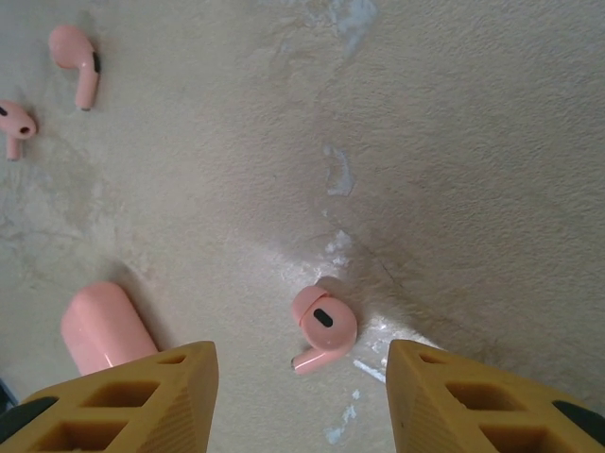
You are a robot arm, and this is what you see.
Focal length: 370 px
Which one is less deep in the scene, the surface at (x=286, y=183) or the surface at (x=116, y=233)? the surface at (x=286, y=183)
Camera-to-loose earbud at (x=322, y=328) range? 10.3 cm
Figure out whether the surface at (x=335, y=339) or the surface at (x=146, y=18) is nearer the camera. the surface at (x=335, y=339)
